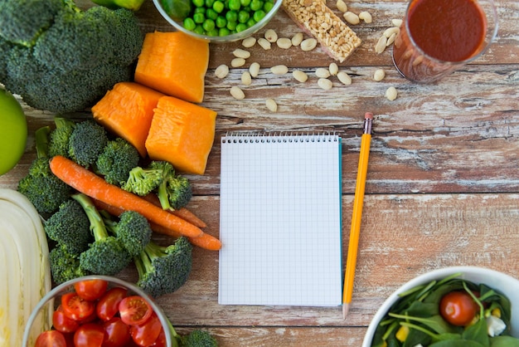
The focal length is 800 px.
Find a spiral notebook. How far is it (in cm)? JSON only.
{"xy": [281, 220], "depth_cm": 72.8}
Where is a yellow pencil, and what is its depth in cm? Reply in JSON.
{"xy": [357, 213], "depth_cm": 72.0}
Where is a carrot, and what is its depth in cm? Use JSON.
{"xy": [118, 195], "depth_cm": 70.9}
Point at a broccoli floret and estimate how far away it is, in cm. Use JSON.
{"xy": [43, 179], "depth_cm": 70.7}
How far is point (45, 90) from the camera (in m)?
0.688
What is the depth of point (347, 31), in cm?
73.4
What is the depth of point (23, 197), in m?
0.713
